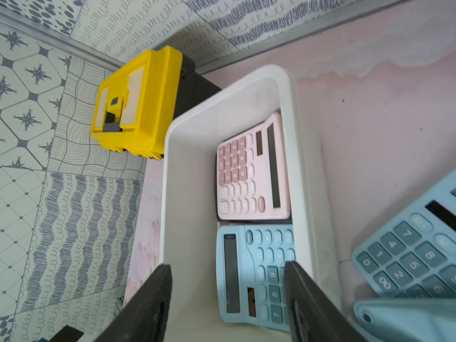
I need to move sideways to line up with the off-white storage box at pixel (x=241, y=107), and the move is 1.7 cm right.
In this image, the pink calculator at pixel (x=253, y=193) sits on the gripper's right.
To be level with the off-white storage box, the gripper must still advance 18.6 cm.
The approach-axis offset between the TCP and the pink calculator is 15.5 cm.
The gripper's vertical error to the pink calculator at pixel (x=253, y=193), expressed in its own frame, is 6.6 cm down.
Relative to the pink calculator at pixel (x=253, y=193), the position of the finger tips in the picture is lower.
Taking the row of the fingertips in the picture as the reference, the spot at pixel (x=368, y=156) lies above it.
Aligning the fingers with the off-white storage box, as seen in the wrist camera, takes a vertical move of 3.3 cm up.
